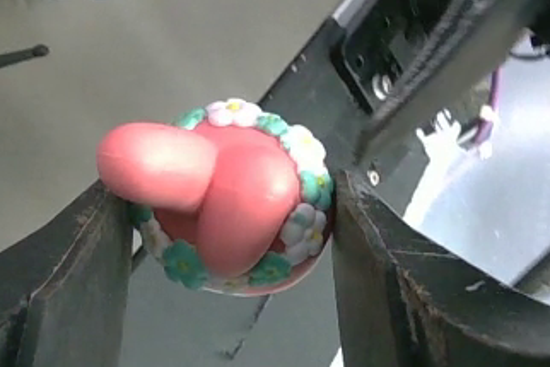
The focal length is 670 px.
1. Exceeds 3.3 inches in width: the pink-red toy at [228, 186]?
No
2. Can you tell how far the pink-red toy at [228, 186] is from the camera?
Around 4.7 inches
